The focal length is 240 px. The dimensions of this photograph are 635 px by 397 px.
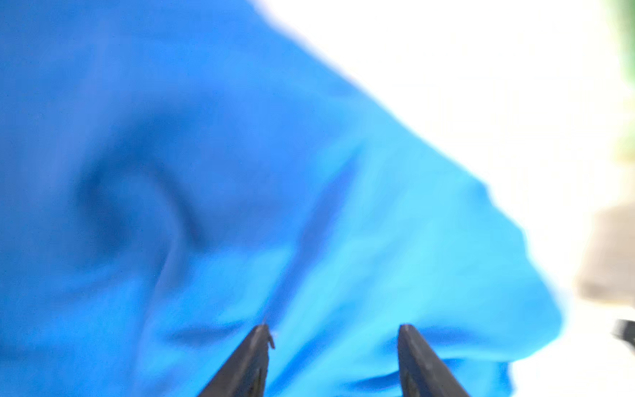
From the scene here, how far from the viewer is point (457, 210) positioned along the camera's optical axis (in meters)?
0.200

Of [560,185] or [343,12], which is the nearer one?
[343,12]

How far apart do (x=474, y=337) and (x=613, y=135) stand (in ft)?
0.864

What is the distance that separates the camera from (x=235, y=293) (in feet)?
0.557

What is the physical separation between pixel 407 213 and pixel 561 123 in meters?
0.200

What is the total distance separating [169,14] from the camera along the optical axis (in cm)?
16.9

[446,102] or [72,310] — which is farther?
[446,102]

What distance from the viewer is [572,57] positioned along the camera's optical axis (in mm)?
239

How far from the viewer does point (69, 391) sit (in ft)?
0.493

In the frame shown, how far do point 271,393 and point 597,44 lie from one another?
1.460ft

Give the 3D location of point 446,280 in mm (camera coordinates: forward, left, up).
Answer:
(192, -105, -62)

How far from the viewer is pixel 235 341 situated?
0.553 feet

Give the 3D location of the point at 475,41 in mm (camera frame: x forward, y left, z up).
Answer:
(217, -146, 135)

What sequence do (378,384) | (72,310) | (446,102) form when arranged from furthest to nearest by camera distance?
(446,102)
(378,384)
(72,310)

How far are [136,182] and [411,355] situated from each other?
0.176 metres

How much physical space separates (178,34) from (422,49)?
7.37 inches

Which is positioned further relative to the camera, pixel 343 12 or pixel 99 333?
pixel 343 12

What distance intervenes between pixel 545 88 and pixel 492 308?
20.9 centimetres

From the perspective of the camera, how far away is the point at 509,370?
0.682ft

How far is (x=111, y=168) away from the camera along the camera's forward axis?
0.158m

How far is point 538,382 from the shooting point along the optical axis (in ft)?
0.710

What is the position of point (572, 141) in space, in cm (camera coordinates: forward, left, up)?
(23.5, -26.3, 5.5)

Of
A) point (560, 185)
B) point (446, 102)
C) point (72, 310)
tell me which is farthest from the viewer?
point (560, 185)
